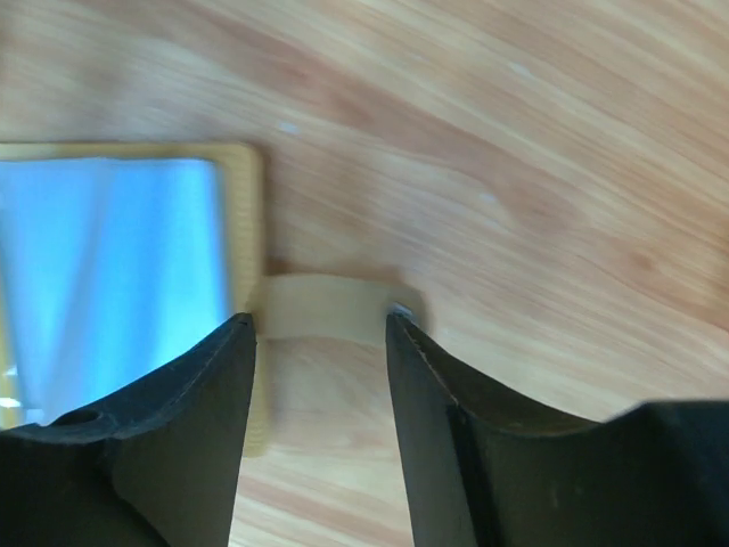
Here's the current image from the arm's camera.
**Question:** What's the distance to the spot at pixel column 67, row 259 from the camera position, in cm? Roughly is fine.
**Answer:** 14 cm.

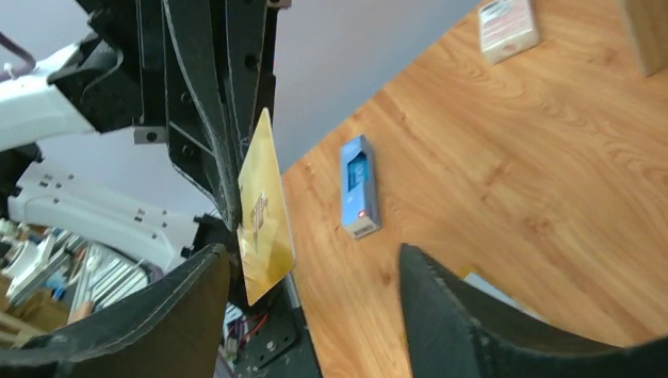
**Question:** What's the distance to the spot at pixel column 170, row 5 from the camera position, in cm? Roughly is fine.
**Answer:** 21 cm.

